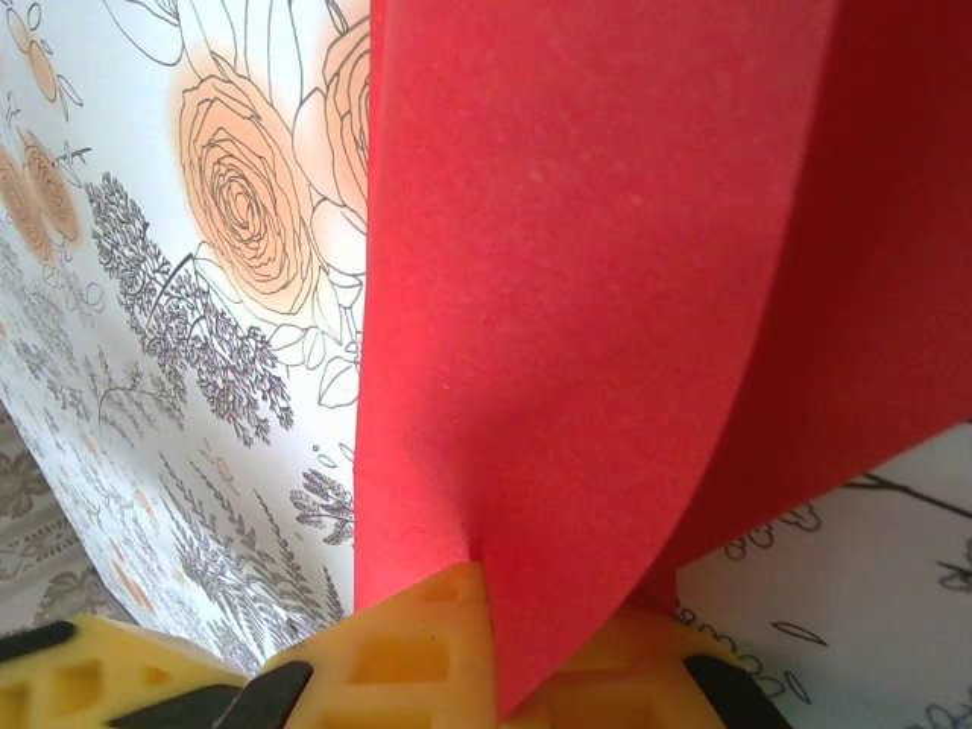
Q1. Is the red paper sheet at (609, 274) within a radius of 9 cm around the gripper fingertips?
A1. yep

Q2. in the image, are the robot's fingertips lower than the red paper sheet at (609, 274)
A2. yep

